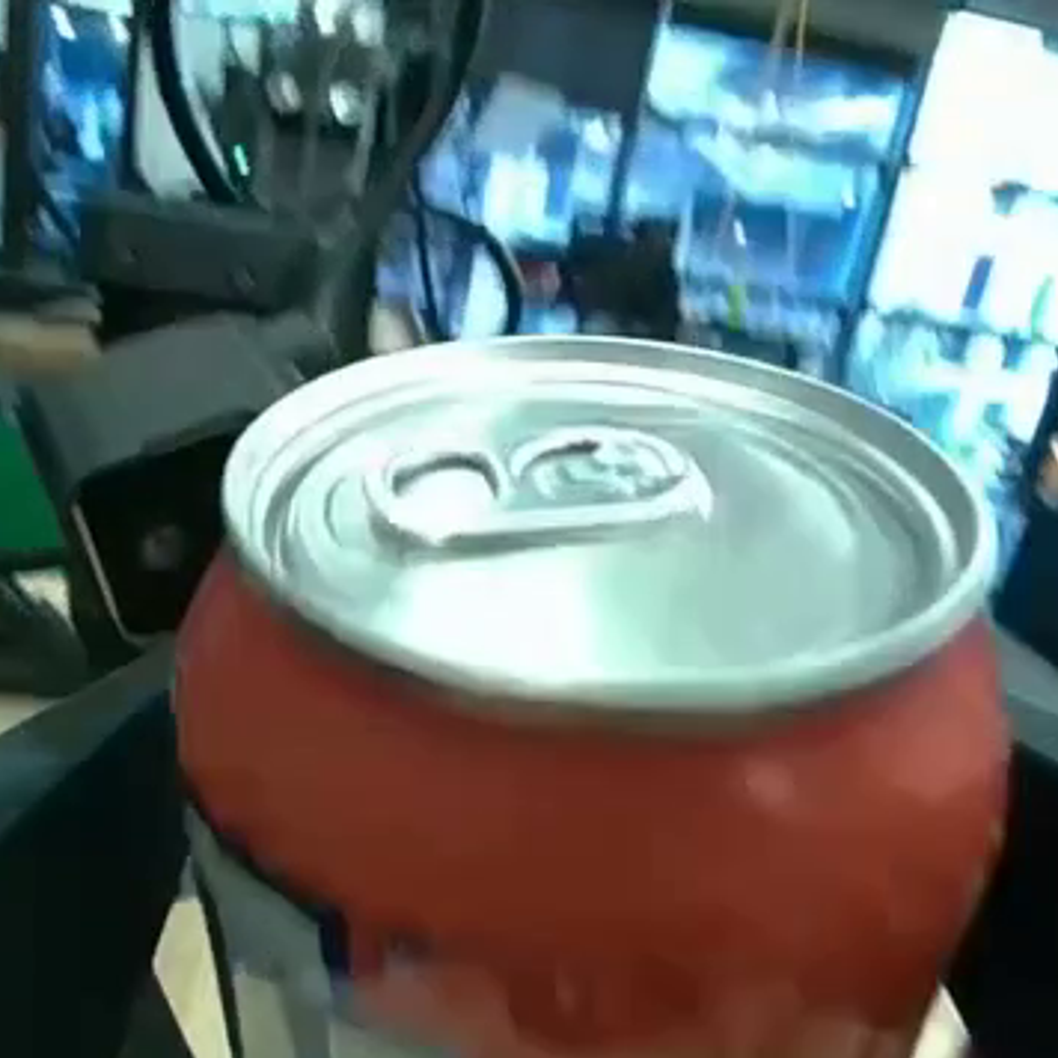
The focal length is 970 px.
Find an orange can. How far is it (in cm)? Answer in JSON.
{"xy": [595, 732], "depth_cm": 6.1}
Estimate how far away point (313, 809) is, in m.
0.07
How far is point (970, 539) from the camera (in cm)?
7.3
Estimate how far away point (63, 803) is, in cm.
7.2
